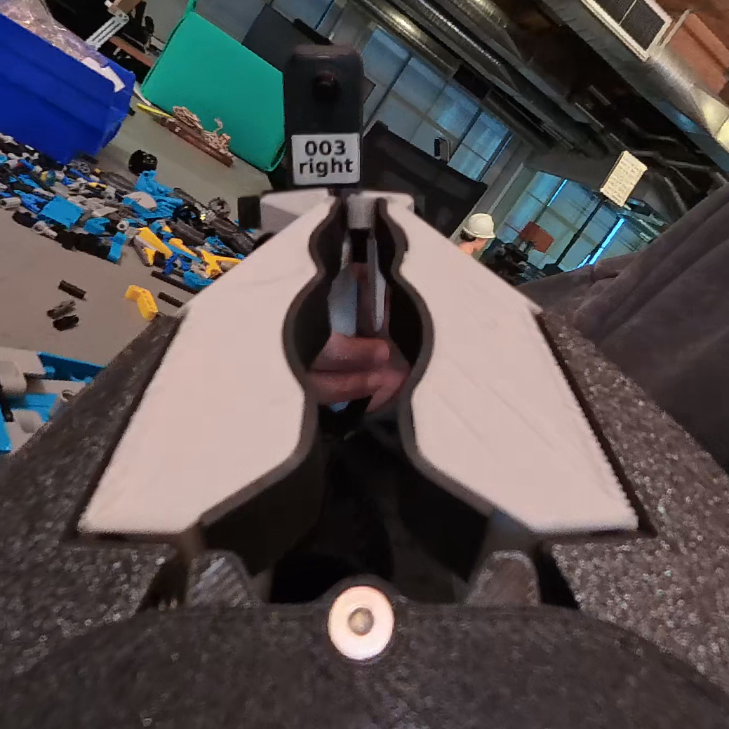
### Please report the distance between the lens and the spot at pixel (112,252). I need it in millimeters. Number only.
429

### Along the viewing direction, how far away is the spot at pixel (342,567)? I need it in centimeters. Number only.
29.2

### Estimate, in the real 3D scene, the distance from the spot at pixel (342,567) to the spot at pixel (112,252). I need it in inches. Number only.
11.5

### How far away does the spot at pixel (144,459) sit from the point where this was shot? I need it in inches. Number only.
2.9

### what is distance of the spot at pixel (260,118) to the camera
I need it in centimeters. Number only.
145.6

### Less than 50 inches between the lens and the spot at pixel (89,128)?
yes

